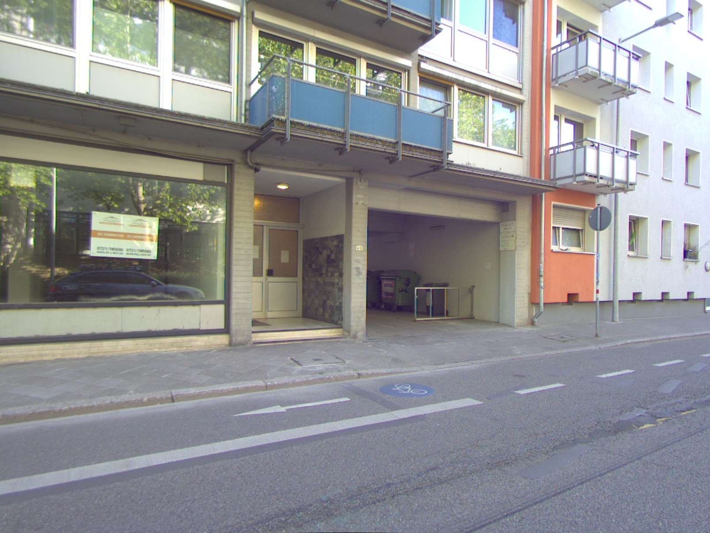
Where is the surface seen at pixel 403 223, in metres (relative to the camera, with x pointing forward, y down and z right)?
(16.62, -1.58, 1.85)

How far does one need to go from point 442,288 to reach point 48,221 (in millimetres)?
14830

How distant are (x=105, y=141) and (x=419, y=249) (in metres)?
10.9

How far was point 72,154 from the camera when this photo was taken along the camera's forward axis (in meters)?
6.92

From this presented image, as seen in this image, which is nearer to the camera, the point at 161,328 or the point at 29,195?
the point at 161,328

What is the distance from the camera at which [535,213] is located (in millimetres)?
12337

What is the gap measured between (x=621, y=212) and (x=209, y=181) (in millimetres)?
13204

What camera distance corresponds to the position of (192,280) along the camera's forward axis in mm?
10879

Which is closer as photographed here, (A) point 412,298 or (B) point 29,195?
(B) point 29,195

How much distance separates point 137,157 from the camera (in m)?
7.36

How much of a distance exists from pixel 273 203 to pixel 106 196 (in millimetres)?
5189

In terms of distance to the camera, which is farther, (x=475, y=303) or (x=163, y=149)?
(x=475, y=303)

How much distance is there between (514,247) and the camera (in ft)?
39.8

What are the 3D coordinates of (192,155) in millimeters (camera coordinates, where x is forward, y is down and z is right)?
(7797, -1906, -2912)

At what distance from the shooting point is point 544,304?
12887mm

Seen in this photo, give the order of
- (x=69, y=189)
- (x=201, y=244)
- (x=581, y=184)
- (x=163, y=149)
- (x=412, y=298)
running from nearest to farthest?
(x=163, y=149), (x=201, y=244), (x=69, y=189), (x=581, y=184), (x=412, y=298)

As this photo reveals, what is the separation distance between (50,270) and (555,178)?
1882cm

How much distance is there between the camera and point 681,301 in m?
17.1

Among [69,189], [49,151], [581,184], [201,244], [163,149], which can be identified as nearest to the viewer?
[49,151]

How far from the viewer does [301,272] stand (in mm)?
11362

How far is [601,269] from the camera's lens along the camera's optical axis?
14.1 meters

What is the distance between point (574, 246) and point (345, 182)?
844 cm

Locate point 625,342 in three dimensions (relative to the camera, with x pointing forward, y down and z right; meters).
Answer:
(10.09, 1.68, 6.19)
